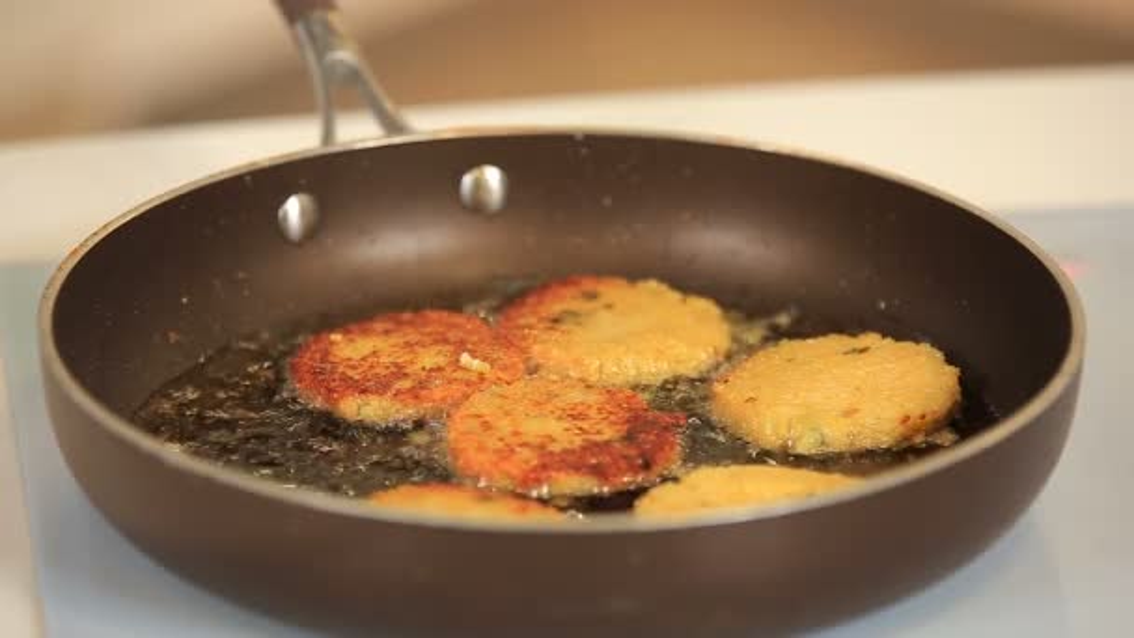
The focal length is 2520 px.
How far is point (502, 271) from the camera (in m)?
0.83
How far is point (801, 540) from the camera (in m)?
0.58
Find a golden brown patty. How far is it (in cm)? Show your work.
Pixel: (838, 394)
Opposite edges: (713, 402), (959, 387)
Span in the image = √((959 - 713)² + (402 - 387)²) = 246 px
Real span ≈ 7.0 cm
Depth = focal length · real span / span in the image = 2520 · 7.0 / 246 = 71.7 cm
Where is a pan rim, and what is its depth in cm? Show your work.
Pixel: (597, 523)
Opposite edges: (45, 351), (1082, 351)
Span in the image = 1082 - 45 = 1037 px
Real span ≈ 24.6 cm
Depth = focal length · real span / span in the image = 2520 · 24.6 / 1037 = 59.8 cm
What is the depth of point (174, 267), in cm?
77.8
